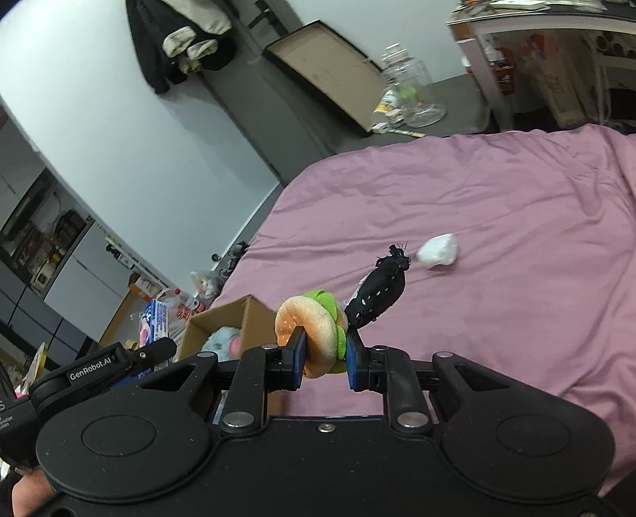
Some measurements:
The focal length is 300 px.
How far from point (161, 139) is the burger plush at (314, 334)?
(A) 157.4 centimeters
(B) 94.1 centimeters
A
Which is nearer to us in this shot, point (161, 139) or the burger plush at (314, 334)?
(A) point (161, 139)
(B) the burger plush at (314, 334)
B
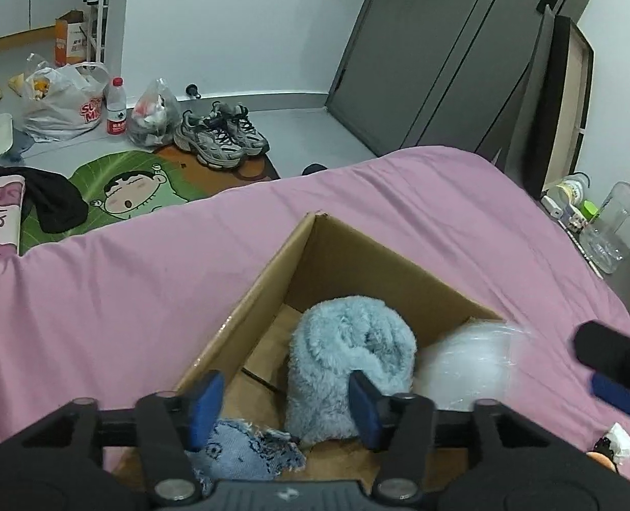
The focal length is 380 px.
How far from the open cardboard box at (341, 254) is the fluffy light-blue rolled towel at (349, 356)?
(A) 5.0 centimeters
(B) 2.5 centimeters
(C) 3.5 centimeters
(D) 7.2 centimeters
D
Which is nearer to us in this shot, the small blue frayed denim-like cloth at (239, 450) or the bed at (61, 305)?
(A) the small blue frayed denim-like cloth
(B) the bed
A
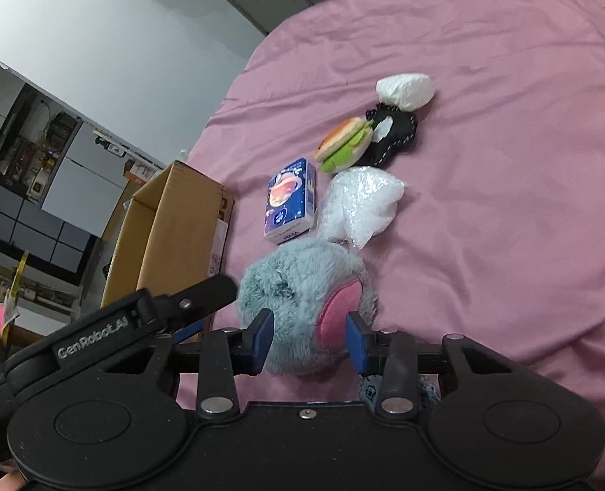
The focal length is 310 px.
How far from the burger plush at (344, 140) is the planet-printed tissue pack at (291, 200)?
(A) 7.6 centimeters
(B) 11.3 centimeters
A
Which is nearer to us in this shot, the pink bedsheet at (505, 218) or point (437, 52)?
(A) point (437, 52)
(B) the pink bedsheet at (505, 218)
B
